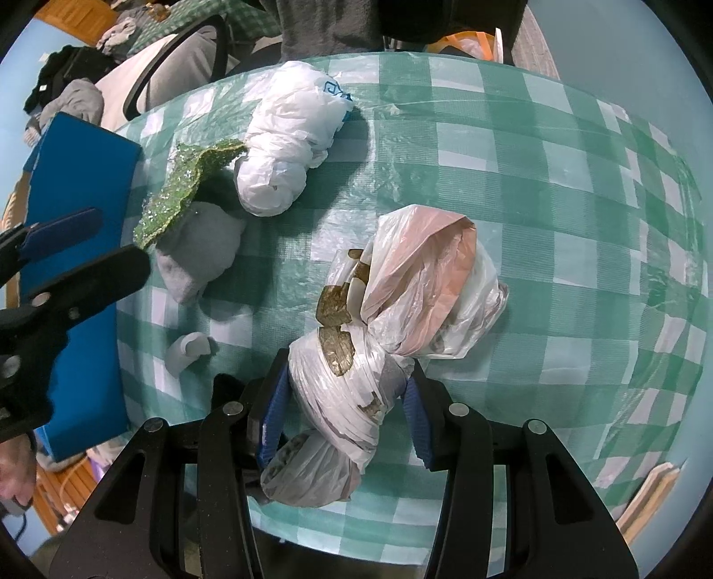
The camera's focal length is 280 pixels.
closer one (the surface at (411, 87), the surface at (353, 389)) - The surface at (353, 389).
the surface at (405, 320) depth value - 0.09 m.
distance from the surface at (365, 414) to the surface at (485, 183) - 0.13 m.
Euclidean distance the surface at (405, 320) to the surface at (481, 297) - 0.03 m.
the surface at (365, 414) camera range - 0.09 m.
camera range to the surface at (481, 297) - 0.10 m.
